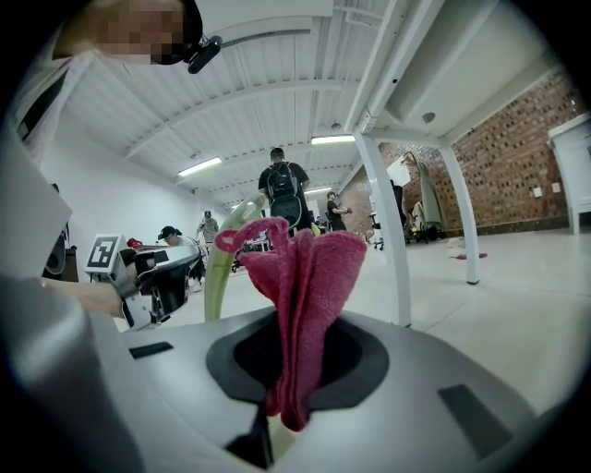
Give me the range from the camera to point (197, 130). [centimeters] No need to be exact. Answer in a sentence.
The camera is separated from point (197, 130) by 204 centimeters.
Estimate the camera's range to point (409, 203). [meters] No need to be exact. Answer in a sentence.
Point (409, 203) has a depth from the camera of 2.44 meters.
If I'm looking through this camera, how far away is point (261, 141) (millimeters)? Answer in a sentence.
Measured from the camera, point (261, 141) is 2956 millimeters away.
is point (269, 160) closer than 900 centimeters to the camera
Yes.
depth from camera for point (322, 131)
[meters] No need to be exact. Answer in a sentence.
From the lens, point (322, 131) is about 2.92 meters away.
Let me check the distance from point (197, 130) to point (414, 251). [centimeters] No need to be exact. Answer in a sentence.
A straight line from point (197, 130) to point (414, 251) would be 430 centimeters long.
